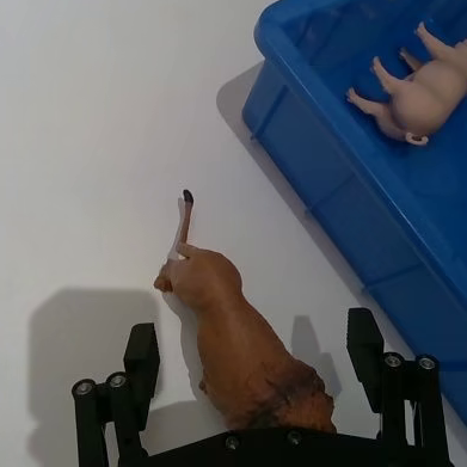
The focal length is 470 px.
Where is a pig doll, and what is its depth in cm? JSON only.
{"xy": [432, 91], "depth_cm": 24.3}
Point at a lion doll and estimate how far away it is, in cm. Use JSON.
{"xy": [235, 342], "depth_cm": 15.6}
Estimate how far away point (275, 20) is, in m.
0.184
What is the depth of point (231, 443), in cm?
12.6
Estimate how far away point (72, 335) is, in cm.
19.1
